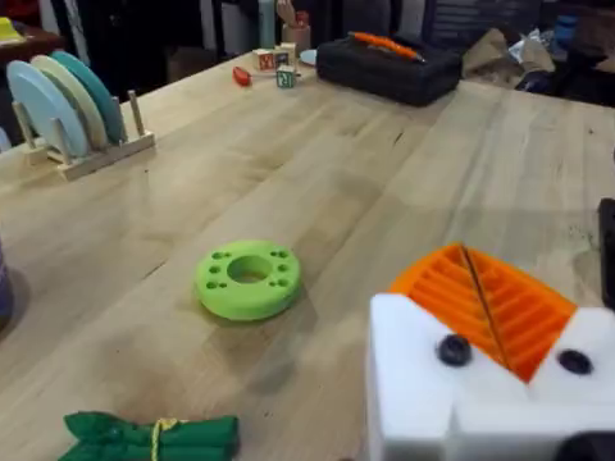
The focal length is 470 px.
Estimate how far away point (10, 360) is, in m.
0.334
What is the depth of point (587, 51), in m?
1.591
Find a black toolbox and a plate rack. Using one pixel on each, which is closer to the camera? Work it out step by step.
Black toolbox: at (387, 65), depth ≈ 79.1 cm
Plate rack: at (86, 164), depth ≈ 54.7 cm
Depths: 54.7 < 79.1
Closer: plate rack
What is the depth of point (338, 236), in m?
0.481
